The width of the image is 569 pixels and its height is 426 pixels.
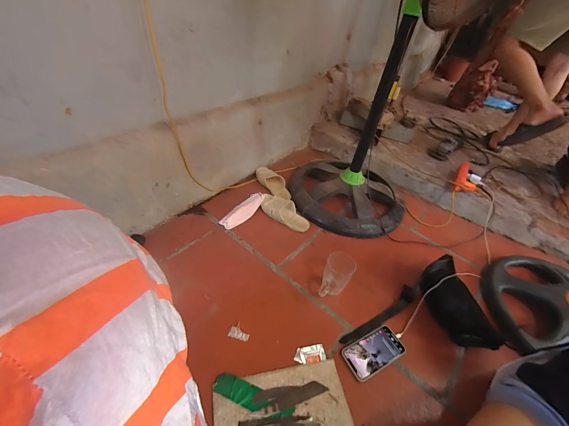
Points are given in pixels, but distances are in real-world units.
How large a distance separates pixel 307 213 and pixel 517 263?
28.87 inches

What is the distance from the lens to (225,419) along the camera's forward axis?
0.540 meters

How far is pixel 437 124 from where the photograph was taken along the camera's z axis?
5.579 feet

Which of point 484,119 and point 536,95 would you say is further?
point 484,119

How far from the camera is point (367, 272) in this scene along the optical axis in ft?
2.814

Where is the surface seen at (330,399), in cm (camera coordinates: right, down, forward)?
(10.0, 40.2, 59.2)

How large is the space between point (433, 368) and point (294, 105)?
3.364 ft

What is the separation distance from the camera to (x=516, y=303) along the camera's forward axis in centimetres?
81.5

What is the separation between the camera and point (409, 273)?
2.837ft

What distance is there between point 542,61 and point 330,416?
165.7cm

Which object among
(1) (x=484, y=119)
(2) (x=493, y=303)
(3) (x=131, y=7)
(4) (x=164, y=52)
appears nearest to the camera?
(3) (x=131, y=7)

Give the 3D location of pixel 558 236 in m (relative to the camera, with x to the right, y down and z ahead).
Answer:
(0.990, 0.087, 0.992)

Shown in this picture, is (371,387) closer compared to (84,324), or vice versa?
(84,324)

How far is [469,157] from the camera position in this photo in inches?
54.11

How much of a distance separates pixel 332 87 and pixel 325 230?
2.591ft

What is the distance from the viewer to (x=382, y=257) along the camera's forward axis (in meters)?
0.909

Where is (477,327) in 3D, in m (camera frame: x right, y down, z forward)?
(0.501, 0.298, 0.714)

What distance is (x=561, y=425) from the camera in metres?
0.462

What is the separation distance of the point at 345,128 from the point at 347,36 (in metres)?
0.415

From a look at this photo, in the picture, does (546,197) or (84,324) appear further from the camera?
(546,197)

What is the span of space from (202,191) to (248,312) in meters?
0.464

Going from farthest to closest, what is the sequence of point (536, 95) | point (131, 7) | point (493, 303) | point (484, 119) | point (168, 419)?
point (484, 119), point (536, 95), point (493, 303), point (131, 7), point (168, 419)

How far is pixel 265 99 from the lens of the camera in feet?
3.472
